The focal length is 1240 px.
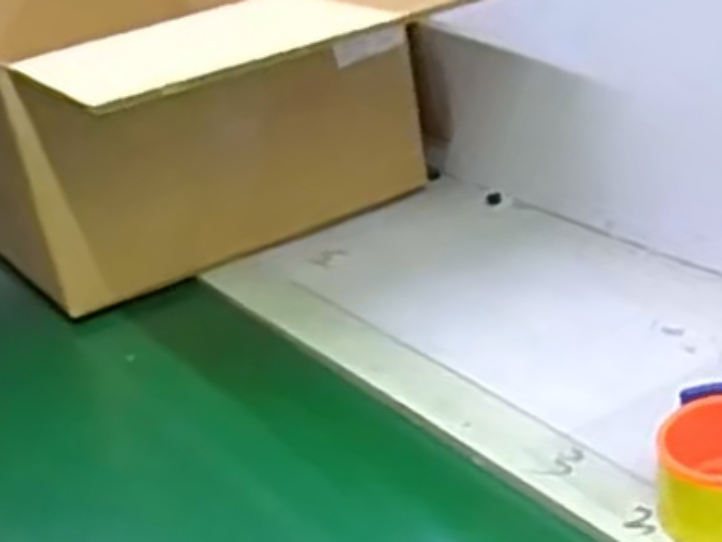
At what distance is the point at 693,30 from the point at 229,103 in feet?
1.268

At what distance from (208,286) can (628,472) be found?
0.467m

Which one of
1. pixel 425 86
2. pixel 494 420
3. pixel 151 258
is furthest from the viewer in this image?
pixel 425 86

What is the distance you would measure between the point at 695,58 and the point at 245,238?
0.422 metres

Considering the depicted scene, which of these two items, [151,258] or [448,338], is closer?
[448,338]

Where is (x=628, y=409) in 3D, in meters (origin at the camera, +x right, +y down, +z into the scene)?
(0.177, 0.091, 0.800)

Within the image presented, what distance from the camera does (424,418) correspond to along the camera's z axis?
32.93 inches

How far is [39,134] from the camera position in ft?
3.210

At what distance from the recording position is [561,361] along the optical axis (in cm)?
87.8

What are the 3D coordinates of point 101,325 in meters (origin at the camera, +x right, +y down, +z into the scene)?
(-0.209, 0.046, 1.043)

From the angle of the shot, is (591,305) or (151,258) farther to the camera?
(151,258)

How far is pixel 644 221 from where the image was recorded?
1006 mm

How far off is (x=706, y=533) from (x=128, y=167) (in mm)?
570

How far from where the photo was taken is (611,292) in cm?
96.5

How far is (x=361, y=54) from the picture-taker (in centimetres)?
110.0

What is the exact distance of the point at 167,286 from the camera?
1.082 metres

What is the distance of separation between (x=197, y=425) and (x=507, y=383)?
220 millimetres

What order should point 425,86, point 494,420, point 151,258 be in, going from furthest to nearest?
point 425,86, point 151,258, point 494,420

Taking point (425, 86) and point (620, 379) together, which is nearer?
point (620, 379)

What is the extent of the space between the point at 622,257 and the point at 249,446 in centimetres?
36.1

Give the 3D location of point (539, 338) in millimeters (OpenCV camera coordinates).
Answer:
(135, 51, 918)

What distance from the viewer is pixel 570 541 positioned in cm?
69.6

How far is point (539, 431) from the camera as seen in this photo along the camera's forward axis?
793 mm
